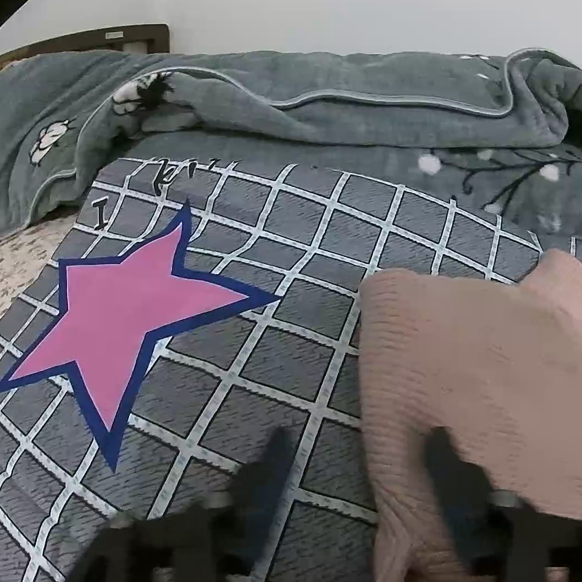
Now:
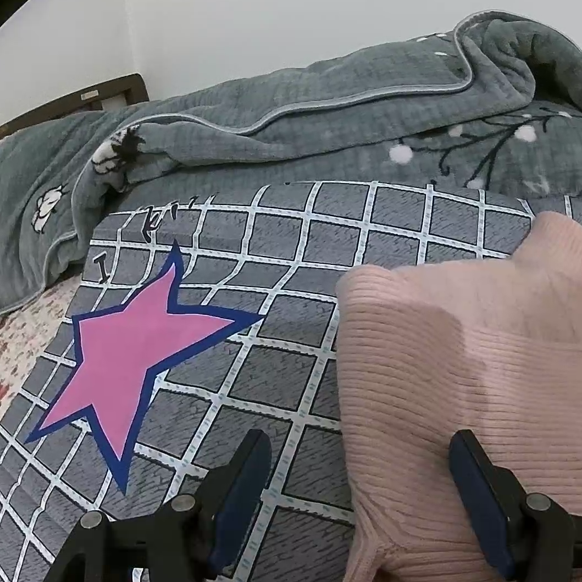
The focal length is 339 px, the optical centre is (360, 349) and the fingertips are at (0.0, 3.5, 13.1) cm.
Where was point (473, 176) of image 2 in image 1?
[492, 200]
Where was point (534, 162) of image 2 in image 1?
[551, 201]
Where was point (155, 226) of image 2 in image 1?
[168, 180]
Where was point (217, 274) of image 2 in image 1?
[229, 244]
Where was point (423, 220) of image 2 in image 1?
[443, 233]
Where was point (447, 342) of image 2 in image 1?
[465, 357]
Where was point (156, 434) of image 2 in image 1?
[156, 408]
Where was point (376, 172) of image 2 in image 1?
[402, 176]
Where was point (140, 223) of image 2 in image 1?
[152, 175]
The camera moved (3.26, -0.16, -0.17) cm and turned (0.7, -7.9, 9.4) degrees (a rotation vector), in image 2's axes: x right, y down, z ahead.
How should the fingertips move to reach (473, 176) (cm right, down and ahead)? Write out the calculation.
Match in image 1: (492, 200)
Lens distortion: noticeable, but triangulation still works here
With the camera's turn undone = (492, 200) rotated by (-0.7, 7.9, -9.4) degrees = (520, 171)
Shift in x = 520 - 473 = 47 px
Pixels from centre = 520 - 360 = 160 px
Depth = (focal length * move right - pixels from centre * move ahead) / shift = (339 * 3.26 - 160 * (-0.17)) / 47 = (1105.14 - (-27.2)) / 47 = 1132.34 / 47 = 24.1 cm
Right of the camera ≈ 9.2 cm
Down from the camera ≈ -14.3 cm
From the fingertips = (right, down, depth) - fingertips = (9.2, -14.3, 24.1) - (0.0, 3.5, 13.1) = (9.2, -17.8, 11.0) cm
Would closing now pinch that exact spot? no
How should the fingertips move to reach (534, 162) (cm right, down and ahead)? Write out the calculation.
Match in image 1: (551, 201)
Lens distortion: noticeable, but triangulation still works here
With the camera's turn undone = (551, 201) rotated by (-0.7, 7.9, -9.4) degrees = (587, 158)
Shift in x = 587 - 534 = 53 px
Pixels from centre = 587 - 360 = 227 px
Depth = (focal length * move right - pixels from centre * move ahead) / shift = (339 * 3.26 - 227 * (-0.17)) / 53 = (1105.14 - (-38.59)) / 53 = 1143.73 / 53 = 21.6 cm
Right of the camera ≈ 14.0 cm
Down from the camera ≈ -15.0 cm
From the fingertips = (right, down, depth) - fingertips = (14.0, -15.0, 21.6) - (0.0, 3.5, 13.1) = (14.0, -18.5, 8.5) cm
Would closing now pinch that exact spot? no
